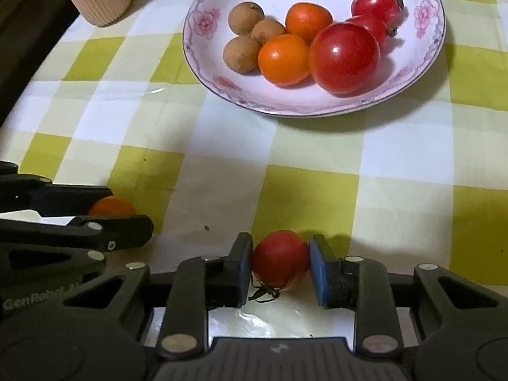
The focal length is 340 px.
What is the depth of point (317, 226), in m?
0.185
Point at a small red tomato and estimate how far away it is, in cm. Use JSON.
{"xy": [279, 261], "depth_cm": 13.2}
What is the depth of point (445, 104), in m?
0.200
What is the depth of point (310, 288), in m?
0.171
